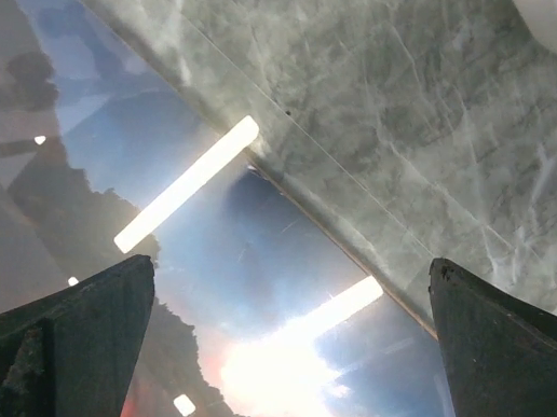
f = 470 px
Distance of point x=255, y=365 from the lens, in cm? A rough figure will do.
Roughly 21 cm.
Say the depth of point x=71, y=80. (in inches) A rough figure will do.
It's roughly 7 in from the lens.
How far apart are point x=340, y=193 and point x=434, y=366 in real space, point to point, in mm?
Best guess: 82 mm.
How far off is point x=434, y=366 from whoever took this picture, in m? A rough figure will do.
0.19 m from the camera.
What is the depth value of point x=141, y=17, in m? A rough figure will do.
0.17 m from the camera.
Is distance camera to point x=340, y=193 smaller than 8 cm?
No.
